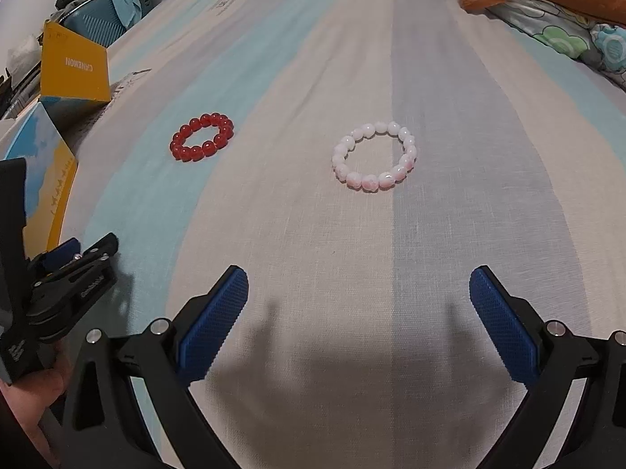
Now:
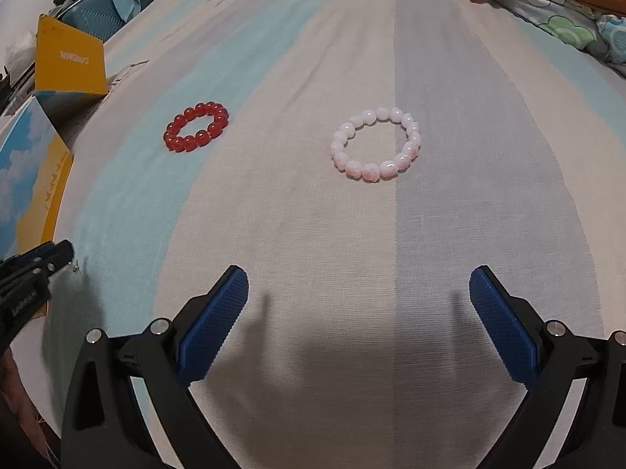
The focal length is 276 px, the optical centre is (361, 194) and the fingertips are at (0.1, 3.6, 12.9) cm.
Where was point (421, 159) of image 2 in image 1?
[417, 170]
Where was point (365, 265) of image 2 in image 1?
[366, 269]
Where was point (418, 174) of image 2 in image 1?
[414, 184]
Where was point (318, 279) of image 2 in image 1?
[322, 282]
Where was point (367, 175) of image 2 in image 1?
[367, 185]
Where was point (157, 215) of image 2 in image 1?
[166, 223]
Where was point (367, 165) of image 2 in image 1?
[367, 177]
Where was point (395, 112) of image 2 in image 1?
[392, 126]
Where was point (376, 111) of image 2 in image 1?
[375, 125]
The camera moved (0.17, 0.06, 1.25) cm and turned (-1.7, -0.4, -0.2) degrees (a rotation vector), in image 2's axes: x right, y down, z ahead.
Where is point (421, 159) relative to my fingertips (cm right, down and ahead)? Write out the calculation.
Same point in image 1: (417, 170)
Lens distortion: small
Without the rotation = (417, 170) rotated by (1.7, 0.4, 0.2) degrees = (419, 162)
Shift in y = 162 - 159 = 3 px, too small to triangulate
Depth by eye ≈ 20.0 cm
Right of the camera = (x - centre x) * depth / focal length = (421 - 361) * 20.0 / 276 = 4.3 cm
Down from the camera = (y - centre y) * depth / focal length = (159 - 194) * 20.0 / 276 = -2.5 cm
From the fingertips = (right, down, depth) - fingertips = (4.3, -2.5, 20.0) - (0.1, 3.6, 12.9) = (4.2, -6.1, 7.1) cm
Between the fingers? no
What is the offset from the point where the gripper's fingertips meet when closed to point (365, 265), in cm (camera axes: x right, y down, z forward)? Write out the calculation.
Same point in image 1: (366, 269)
Lens distortion: small
Without the rotation = (366, 269) rotated by (1.7, 0.4, 0.2) degrees = (368, 260)
Shift in y = 260 - 265 = -5 px, too small to triangulate
Depth by eye ≈ 15.3 cm
Right of the camera ≈ 0.2 cm
Down from the camera ≈ 4.1 cm
From the fingertips = (right, down, depth) - fingertips = (0.2, 4.1, 15.3) - (0.1, 3.6, 12.9) = (0.1, 0.5, 2.4) cm
Between the fingers? no
